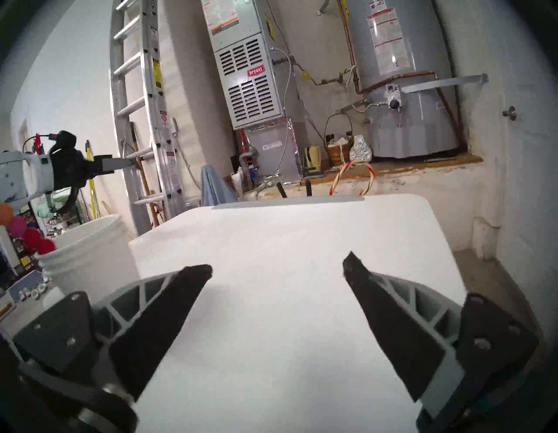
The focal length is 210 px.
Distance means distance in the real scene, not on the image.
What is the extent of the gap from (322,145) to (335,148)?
462 mm

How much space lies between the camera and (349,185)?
4.301ft

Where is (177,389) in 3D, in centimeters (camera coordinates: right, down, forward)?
(-7.6, 13.7, 13.9)

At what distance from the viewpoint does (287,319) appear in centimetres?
18.9

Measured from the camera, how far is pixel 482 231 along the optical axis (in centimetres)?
107.0

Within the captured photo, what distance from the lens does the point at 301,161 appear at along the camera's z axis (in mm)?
1559

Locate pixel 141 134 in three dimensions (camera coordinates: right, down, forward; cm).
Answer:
(-108.3, -62.7, 159.6)

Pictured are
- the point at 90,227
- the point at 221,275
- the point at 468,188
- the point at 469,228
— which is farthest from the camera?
the point at 469,228

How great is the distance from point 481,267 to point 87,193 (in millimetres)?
3526

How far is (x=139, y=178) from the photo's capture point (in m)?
1.415

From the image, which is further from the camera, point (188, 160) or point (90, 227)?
point (188, 160)

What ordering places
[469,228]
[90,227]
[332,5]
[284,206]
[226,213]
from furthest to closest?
[332,5], [469,228], [226,213], [284,206], [90,227]

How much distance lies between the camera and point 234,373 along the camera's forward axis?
147 mm

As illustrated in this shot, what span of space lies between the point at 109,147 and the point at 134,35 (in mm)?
1008

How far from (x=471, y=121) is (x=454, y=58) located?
0.414 metres

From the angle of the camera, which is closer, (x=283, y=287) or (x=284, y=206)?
(x=283, y=287)

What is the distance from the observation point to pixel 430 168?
3.721ft

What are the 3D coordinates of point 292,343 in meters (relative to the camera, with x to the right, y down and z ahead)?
(0.014, 0.107, 0.164)

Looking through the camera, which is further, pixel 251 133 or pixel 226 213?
pixel 251 133

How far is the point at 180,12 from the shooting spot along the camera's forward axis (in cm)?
131.8

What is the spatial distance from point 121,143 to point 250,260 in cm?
149.9

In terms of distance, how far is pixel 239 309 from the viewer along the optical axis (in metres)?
0.213

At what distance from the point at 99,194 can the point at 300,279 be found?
104.53 inches
